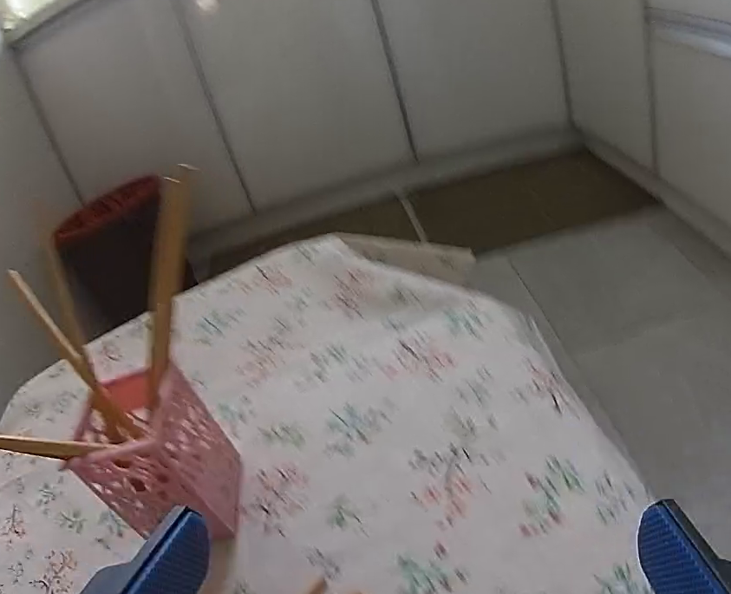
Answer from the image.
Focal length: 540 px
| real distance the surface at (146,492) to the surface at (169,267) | 132 mm |
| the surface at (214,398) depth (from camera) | 436 mm |
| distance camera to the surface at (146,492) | 284 mm |
